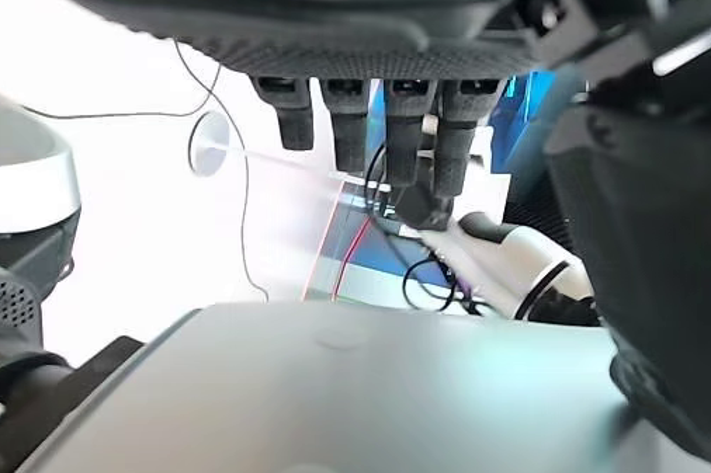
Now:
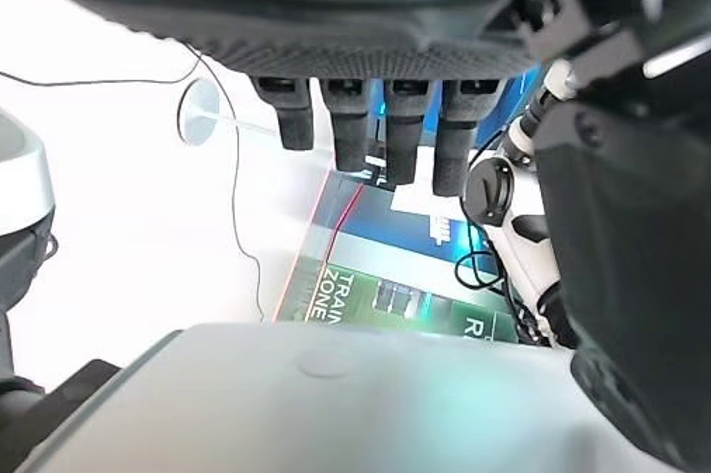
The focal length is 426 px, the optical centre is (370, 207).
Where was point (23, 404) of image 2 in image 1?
[55, 377]
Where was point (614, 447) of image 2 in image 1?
hidden
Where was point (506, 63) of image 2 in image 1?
on the gripper
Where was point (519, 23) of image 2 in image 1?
on the gripper
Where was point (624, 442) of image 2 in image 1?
hidden
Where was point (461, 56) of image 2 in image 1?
on the gripper
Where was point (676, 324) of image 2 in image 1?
on the gripper
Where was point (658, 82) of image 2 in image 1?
on the gripper
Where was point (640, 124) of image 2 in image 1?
on the gripper
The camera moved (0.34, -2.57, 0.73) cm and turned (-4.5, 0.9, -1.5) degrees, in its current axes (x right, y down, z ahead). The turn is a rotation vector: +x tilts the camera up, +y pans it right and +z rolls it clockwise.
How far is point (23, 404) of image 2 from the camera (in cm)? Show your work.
In image 1: (55, 377)
Lens distortion: small
Corrected for the turn = (55, 377) rotated by (4.5, -0.9, 1.5) degrees = (49, 333)
Shift in y = 333 - 404 = -71 px
Pixels from centre = 333 - 207 = 126 px
Depth = (focal length * move down - pixels from centre * move ahead) / shift = (426 * (-2.57) - 126 * 0.73) / (-71) = (-1094.82 - 91.98) / (-71) = -1186.8 / (-71) = 16.7 cm
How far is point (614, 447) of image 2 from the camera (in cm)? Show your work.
In image 1: hidden, so can't triangulate
Depth ~ 14.0 cm
